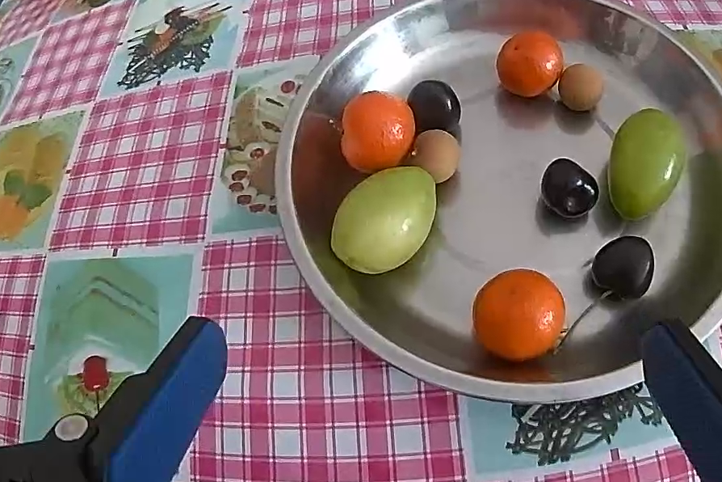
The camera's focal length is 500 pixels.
For the sentence 'the big green fruit seen at (646,159) is ___ than the steel bowl seen at (494,225)', which word would give a correct statement, bigger or smaller?
smaller
If the big green fruit seen at (646,159) rolls and bumps the tangerine seen at (516,316), does the tangerine seen at (516,316) get pushed left or right as the camera sees it?
left
Which should you avoid if you want the smaller object, the tangerine seen at (516,316) or the steel bowl seen at (494,225)?
the steel bowl
If the arm picks up objects in order from the right of the image to the left, which does it grab first, the big green fruit seen at (646,159) or the tangerine seen at (516,316)?
the big green fruit
